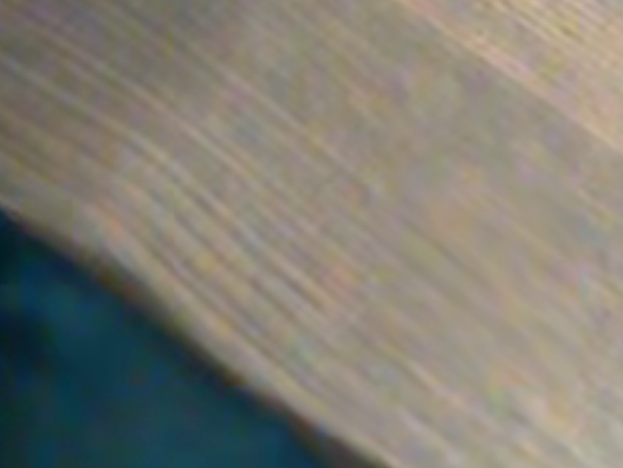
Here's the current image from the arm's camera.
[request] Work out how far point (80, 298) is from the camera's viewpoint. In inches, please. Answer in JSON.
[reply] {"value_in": 10.1}
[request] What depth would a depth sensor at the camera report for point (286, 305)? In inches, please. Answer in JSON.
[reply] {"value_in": 9.9}
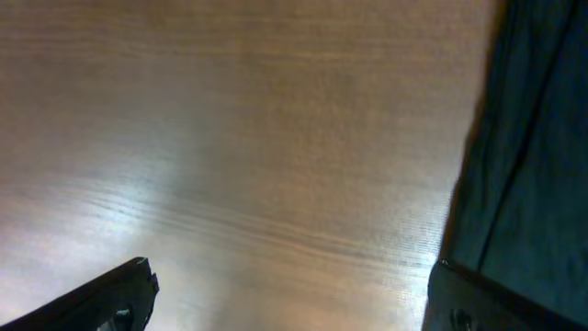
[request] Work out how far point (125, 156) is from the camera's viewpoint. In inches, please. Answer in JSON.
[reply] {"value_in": 12.1}
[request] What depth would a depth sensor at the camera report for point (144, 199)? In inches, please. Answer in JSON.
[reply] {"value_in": 12.6}
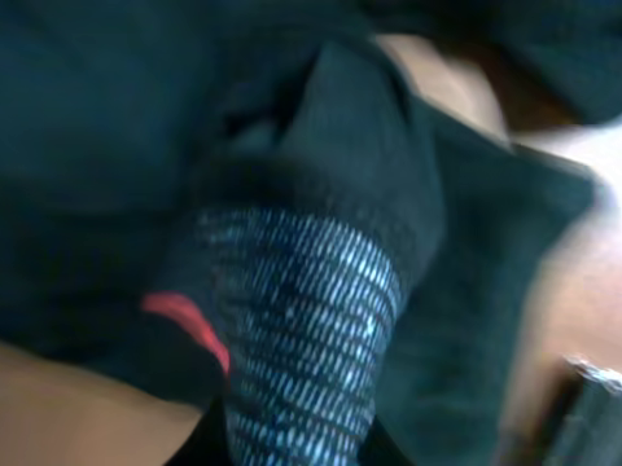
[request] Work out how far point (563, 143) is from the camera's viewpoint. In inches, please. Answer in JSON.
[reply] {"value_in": 7.5}
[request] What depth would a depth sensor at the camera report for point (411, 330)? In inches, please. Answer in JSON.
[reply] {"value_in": 8.2}
